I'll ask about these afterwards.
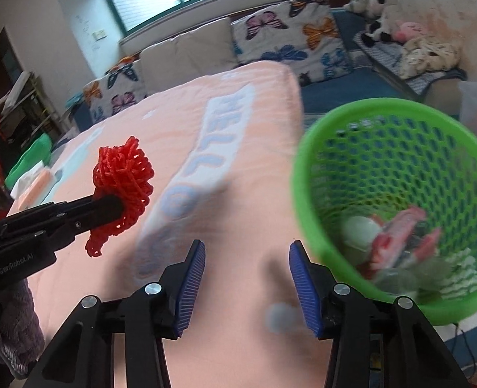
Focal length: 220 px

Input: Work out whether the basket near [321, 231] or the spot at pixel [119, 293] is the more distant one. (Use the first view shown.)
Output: the spot at pixel [119, 293]
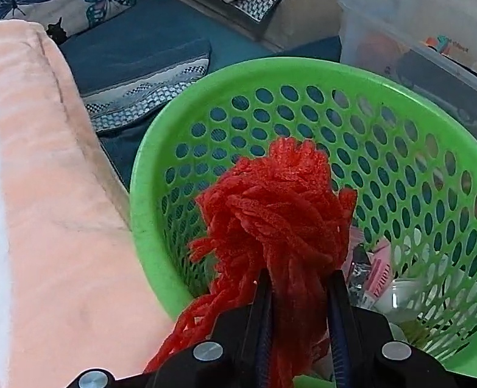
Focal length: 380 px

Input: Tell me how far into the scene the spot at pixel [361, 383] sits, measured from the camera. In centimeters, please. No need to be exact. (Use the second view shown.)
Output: ~7 cm
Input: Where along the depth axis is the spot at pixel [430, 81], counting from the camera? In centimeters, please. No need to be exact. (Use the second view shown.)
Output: ~50 cm
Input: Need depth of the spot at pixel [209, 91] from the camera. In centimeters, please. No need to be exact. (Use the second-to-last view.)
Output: ~45 cm
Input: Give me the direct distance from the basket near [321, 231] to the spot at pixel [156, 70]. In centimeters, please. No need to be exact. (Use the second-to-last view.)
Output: ~131 cm
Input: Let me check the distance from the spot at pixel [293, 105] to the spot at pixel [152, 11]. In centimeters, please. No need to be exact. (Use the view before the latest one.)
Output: ~220 cm
